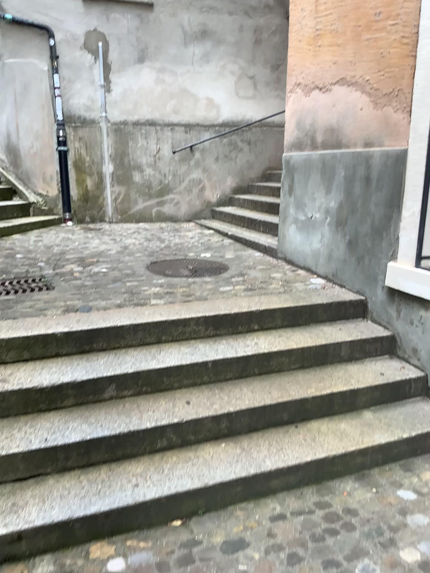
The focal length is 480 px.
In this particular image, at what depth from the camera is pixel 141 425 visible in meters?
2.32

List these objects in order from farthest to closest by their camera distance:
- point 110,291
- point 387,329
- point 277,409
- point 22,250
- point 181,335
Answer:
point 22,250
point 110,291
point 387,329
point 181,335
point 277,409

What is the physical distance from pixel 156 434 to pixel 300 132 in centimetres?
277

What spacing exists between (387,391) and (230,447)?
1068 mm

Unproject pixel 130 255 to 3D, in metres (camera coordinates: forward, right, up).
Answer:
(4.72, -0.83, 0.25)

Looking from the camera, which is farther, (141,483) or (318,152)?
(318,152)

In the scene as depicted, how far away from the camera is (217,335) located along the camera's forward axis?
297cm

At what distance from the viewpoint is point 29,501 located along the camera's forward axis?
2018mm

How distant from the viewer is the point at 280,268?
4.30 metres

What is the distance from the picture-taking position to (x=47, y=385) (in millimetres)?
2410

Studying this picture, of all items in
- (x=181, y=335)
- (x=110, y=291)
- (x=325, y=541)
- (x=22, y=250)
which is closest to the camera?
(x=325, y=541)

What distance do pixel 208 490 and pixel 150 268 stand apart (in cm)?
237

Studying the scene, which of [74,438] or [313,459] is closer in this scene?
[74,438]

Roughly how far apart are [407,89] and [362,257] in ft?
3.64

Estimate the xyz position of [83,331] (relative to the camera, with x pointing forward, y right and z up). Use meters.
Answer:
(2.76, -0.76, -0.30)

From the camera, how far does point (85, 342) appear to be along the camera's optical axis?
2.76 meters

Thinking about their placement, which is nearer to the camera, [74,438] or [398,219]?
[74,438]

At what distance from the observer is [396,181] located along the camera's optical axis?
116 inches

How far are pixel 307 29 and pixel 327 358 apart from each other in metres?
2.57

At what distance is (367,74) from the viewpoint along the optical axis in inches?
124

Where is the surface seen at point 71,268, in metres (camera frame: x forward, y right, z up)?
(4.20, -1.25, 0.10)

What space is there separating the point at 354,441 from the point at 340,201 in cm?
176

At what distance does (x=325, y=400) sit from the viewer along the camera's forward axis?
269 cm
